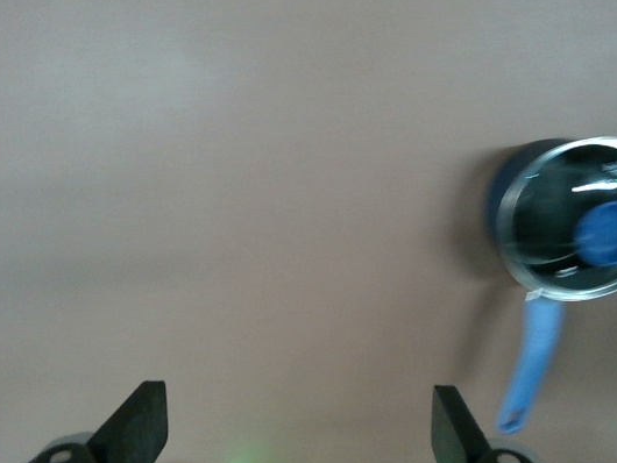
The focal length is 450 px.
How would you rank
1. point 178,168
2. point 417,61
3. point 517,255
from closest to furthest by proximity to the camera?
1. point 517,255
2. point 417,61
3. point 178,168

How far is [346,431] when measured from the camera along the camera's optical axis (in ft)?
2.083

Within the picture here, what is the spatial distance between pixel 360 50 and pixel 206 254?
0.307 metres

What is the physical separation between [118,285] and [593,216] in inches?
22.22

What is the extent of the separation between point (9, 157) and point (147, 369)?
324 mm

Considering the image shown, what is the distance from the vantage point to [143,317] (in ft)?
2.013

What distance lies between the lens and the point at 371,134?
525 millimetres

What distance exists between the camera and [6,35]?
531mm

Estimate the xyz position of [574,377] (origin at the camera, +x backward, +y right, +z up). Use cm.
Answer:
(-57.9, 35.5, -19.5)

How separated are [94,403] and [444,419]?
66.0cm

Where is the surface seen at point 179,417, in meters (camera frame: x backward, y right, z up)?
(-0.652, -0.186, -0.268)

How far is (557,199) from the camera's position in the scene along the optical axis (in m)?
0.441

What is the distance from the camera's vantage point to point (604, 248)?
42.3 centimetres

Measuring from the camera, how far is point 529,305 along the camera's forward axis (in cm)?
49.1

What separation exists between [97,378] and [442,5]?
2.154ft

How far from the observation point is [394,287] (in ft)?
1.879

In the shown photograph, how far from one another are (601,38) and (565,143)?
0.144 m

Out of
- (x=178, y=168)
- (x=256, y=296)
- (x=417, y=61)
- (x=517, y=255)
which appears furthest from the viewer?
(x=256, y=296)

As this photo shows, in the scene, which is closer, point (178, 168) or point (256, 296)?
point (178, 168)

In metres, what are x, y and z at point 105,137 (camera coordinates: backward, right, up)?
(-0.552, -0.243, 0.112)

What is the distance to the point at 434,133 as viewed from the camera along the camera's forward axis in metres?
0.518

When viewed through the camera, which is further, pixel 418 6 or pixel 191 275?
pixel 191 275

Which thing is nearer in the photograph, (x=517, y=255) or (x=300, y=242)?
(x=517, y=255)
